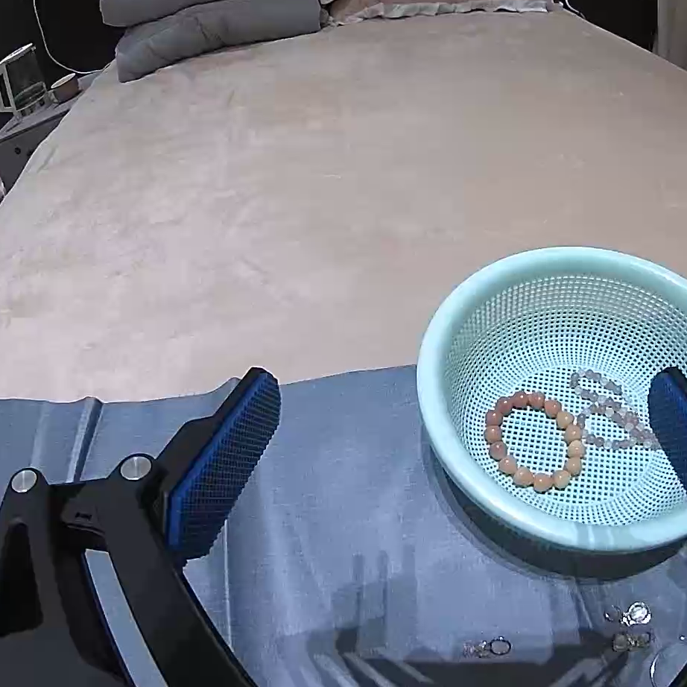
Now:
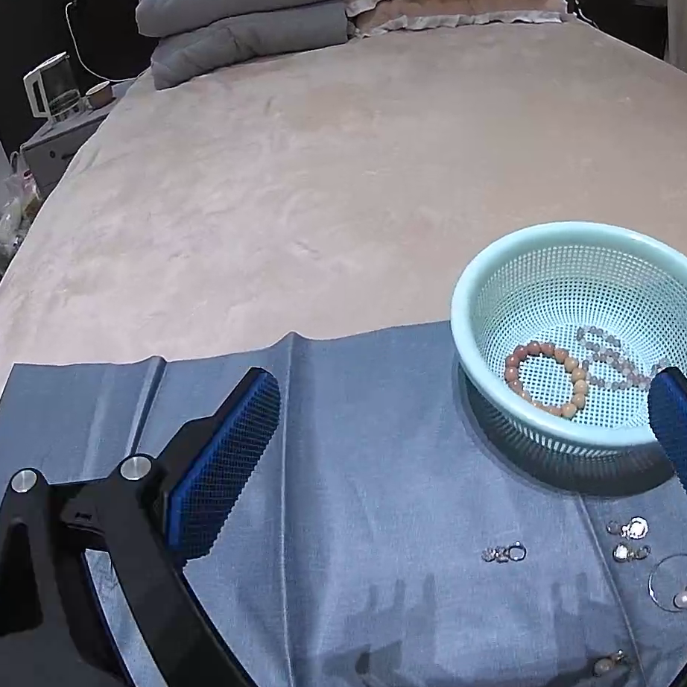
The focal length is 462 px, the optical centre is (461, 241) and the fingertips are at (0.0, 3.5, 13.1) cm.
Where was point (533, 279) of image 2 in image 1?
[519, 316]
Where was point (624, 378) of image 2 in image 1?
[627, 435]
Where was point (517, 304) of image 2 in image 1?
[500, 345]
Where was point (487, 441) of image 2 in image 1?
[464, 516]
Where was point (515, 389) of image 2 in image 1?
[497, 455]
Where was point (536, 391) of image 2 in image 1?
[523, 454]
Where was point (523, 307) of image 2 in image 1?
[507, 348]
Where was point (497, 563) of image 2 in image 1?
[477, 657]
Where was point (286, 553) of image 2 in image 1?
[234, 636]
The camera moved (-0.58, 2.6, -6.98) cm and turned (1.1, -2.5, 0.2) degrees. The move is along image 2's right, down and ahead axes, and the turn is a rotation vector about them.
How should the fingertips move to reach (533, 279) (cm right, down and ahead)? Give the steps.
Same point in image 1: (519, 316)
Lens distortion: small
Corrected for the turn = (519, 316) rotated by (-1.1, 2.5, -0.2) degrees = (540, 325)
Parallax in y = 325 − 279 = 46 px
Pixels from centre = 325 − 241 = 84 px
Depth = (focal length × move down − pixels from centre × move ahead) / parallax = (462 × 2.6 − 84 × (-6.98)) / 46 = (1201.2 − (-586.32)) / 46 = 1787.52 / 46 = 38.9 cm
Right of the camera = (x − centre x) × depth / focal length = (533 − 461) × 38.9 / 462 = 6.1 cm
Down from the camera = (y − centre y) × depth / focal length = (279 − 241) × 38.9 / 462 = 3.2 cm
Offset = (right, down, depth) − fingertips = (6.1, 3.2, 38.9) − (0.0, 3.5, 13.1) = (6.1, -0.3, 25.8) cm
Between the fingers? no
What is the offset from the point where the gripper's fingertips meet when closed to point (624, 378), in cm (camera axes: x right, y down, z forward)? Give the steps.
Same point in image 1: (627, 435)
Lens distortion: too large to triangulate
Depth ≈ 34.1 cm
Right of the camera ≈ 13.1 cm
Down from the camera ≈ 11.0 cm
Offset = (right, down, depth) − fingertips = (13.1, 11.0, 34.1) − (0.0, 3.5, 13.1) = (13.1, 7.5, 21.0) cm
Between the fingers? no
